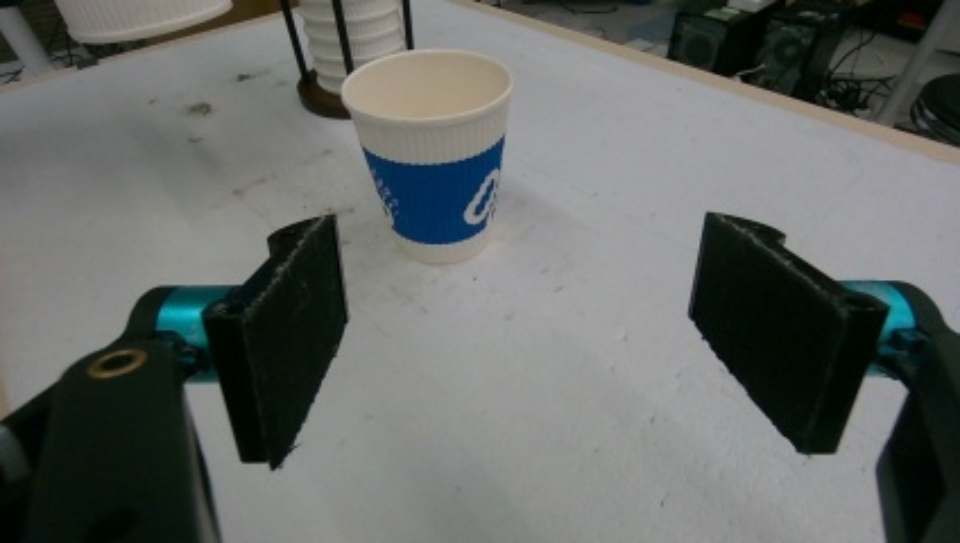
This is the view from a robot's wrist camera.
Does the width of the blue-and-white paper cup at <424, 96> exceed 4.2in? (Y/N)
N

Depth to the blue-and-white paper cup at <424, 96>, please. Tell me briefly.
10.2in from the camera.

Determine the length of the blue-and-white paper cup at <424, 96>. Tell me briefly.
Estimated 4.3in.

